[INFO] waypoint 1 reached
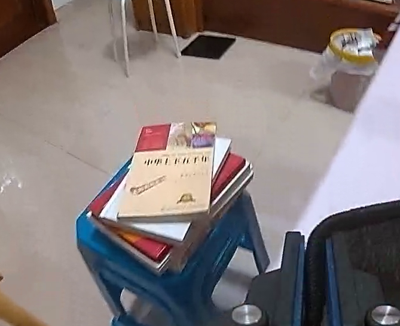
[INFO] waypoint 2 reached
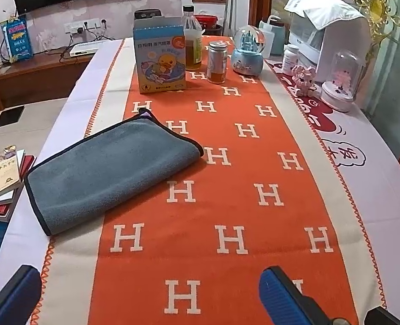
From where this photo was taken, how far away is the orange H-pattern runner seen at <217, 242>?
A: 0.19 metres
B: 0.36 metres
B

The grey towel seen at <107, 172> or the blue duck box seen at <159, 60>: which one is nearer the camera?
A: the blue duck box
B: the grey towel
B

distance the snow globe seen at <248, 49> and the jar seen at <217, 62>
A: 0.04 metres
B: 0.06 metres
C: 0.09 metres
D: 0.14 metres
D

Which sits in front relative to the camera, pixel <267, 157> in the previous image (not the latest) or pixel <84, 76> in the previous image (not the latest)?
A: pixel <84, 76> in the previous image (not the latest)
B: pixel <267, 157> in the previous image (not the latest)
B

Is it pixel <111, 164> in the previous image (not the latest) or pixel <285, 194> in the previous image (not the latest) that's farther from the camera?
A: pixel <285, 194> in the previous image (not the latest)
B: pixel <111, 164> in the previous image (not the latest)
B

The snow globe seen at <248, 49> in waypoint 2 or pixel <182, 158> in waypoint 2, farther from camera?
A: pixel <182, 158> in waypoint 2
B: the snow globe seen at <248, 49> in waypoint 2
B

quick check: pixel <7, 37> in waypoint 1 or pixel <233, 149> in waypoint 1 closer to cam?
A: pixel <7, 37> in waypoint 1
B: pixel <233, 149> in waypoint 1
B

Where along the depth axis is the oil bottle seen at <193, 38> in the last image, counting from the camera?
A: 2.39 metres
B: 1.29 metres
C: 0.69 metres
C

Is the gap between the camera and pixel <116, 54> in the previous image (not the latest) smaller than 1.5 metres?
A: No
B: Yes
A

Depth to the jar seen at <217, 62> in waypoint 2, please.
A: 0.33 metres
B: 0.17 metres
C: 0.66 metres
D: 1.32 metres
C

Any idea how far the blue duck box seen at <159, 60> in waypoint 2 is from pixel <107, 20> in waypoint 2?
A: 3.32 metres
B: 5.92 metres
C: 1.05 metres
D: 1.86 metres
D

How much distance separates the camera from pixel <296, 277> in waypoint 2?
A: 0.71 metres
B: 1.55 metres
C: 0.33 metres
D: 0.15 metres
C

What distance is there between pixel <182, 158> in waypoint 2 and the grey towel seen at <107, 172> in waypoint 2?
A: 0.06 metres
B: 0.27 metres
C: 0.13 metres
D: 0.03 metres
C

